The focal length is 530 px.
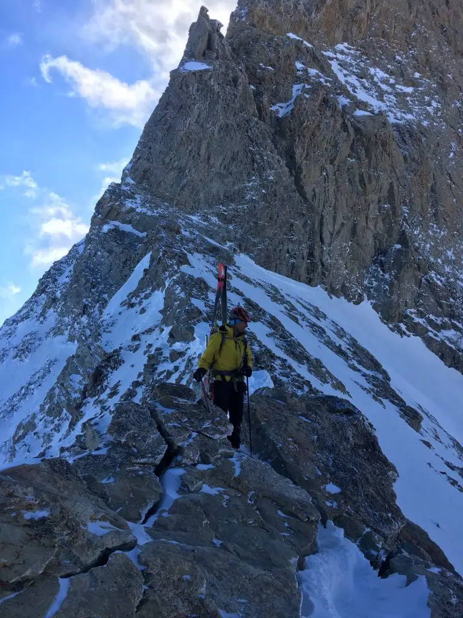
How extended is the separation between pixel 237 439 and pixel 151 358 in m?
8.22

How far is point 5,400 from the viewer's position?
35.2 metres

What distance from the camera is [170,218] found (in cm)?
3869

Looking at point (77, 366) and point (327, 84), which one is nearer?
point (77, 366)

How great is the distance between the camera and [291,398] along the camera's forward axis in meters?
9.72

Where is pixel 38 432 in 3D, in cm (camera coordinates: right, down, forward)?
(-948, 605, 2619)

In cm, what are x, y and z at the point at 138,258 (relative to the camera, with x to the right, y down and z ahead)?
(-585, -320, 3350)

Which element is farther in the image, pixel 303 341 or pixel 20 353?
pixel 20 353

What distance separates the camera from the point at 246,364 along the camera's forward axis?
26.1 ft

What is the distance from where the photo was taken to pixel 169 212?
134 ft

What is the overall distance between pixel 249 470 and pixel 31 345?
117 feet

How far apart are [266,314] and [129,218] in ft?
58.7

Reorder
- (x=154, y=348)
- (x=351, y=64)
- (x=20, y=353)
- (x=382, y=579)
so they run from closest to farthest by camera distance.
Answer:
(x=382, y=579)
(x=154, y=348)
(x=20, y=353)
(x=351, y=64)

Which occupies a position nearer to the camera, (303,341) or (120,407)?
(120,407)

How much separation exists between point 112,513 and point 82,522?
1.57 ft

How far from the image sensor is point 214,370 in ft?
25.9

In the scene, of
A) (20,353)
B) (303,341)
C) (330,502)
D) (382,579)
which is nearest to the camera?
(382,579)

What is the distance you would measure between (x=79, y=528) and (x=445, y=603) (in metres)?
3.46

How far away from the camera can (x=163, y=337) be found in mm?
16453

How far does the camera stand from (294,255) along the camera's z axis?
4953 cm

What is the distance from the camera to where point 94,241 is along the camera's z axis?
1465 inches

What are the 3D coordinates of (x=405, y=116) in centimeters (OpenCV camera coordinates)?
(2178, -2412, 6681)

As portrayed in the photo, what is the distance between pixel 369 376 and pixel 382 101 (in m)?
50.2
